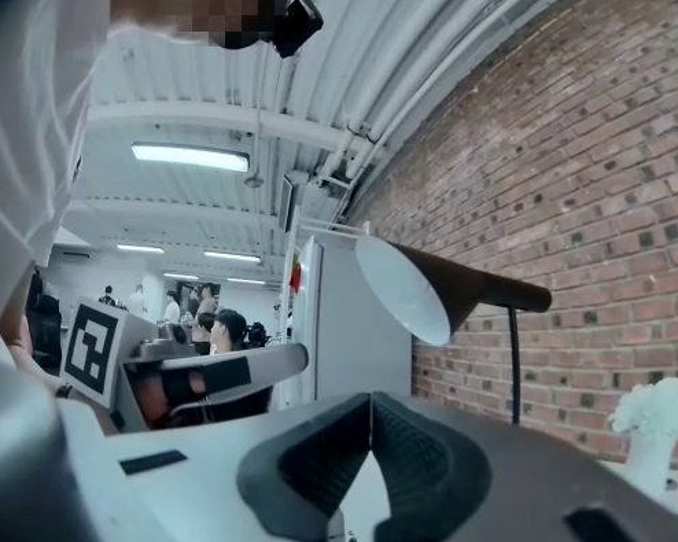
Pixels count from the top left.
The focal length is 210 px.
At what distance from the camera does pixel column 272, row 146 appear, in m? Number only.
2.035
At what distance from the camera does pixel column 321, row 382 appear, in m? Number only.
0.802
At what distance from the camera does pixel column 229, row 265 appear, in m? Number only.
4.238
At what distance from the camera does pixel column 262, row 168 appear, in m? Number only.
2.347
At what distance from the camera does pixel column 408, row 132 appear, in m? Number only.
1.411
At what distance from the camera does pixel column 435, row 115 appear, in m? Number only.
1.111
